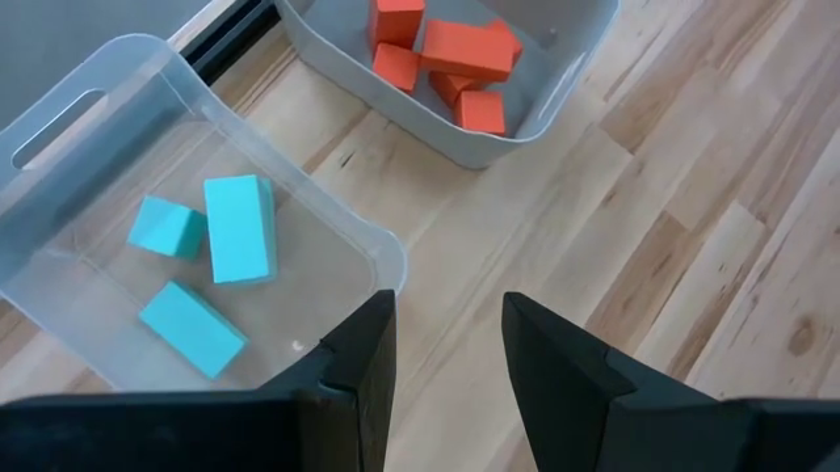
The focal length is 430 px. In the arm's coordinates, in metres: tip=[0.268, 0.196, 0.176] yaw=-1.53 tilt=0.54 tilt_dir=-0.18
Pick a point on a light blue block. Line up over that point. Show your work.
Light blue block: pixel (179, 315)
Going straight down, the gripper lands at: (403, 316)
Offset right in the picture ≈ -0.138 m
Offset up in the picture ≈ 0.001 m
Picture right, in the arm's axes = (cos(yaw), sin(yaw)) = (cos(-1.53), sin(-1.53)) = (0.041, -0.999)
Picture up, in the arm's axes = (-sin(yaw), cos(yaw)) = (0.999, 0.041)
Move = offset right × picture right + offset up × picture up = -0.138 × (0.041, -0.999) + 0.001 × (0.999, 0.041) = (-0.005, 0.138) m
Goal = tip + move = (0.268, 0.196) + (-0.005, 0.138) = (0.263, 0.334) m
Length of the move = √((-0.005)² + 0.138²) = 0.138 m
Lined up before moving (within 0.02 m)? 0.138 ≥ 0.02, so no
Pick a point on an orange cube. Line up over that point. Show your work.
Orange cube: pixel (479, 106)
Going straight down, the gripper lands at: (403, 316)
Offset right in the picture ≈ 0.049 m
Offset up in the picture ≈ 0.141 m
Picture right, in the arm's axes = (cos(yaw), sin(yaw)) = (cos(-1.53), sin(-1.53)) = (0.041, -0.999)
Picture up, in the arm's axes = (-sin(yaw), cos(yaw)) = (0.999, 0.041)
Move = offset right × picture right + offset up × picture up = 0.049 × (0.041, -0.999) + 0.141 × (0.999, 0.041) = (0.143, -0.043) m
Goal = tip + move = (0.268, 0.196) + (0.143, -0.043) = (0.411, 0.153) m
Length of the move = √(0.143² + (-0.043)²) = 0.149 m
Lined up before moving (within 0.02 m)? 0.149 ≥ 0.02, so no
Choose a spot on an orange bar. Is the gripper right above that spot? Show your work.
Orange bar: pixel (467, 51)
Going straight down, the gripper lands at: (403, 316)
Offset right in the picture ≈ 0.038 m
Offset up in the picture ≈ 0.170 m
Picture right, in the arm's axes = (cos(yaw), sin(yaw)) = (cos(-1.53), sin(-1.53)) = (0.041, -0.999)
Picture up, in the arm's axes = (-sin(yaw), cos(yaw)) = (0.999, 0.041)
Move = offset right × picture right + offset up × picture up = 0.038 × (0.041, -0.999) + 0.170 × (0.999, 0.041) = (0.171, -0.031) m
Goal = tip + move = (0.268, 0.196) + (0.171, -0.031) = (0.439, 0.165) m
Length of the move = √(0.171² + (-0.031)²) = 0.174 m
Lined up (within 0.02 m)? 0.174 ≥ 0.02, so no
